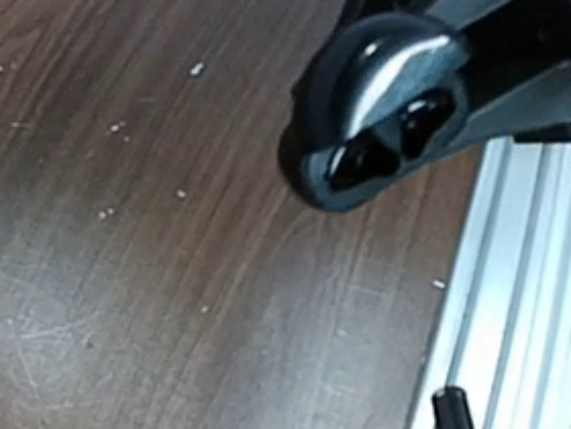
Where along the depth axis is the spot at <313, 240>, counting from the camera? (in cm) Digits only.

37.1

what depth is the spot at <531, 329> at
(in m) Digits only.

0.391

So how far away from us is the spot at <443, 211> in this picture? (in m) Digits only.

0.404

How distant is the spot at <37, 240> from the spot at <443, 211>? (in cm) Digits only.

23.1

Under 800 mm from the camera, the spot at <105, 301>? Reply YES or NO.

YES.

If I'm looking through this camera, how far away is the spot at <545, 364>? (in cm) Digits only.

38.5

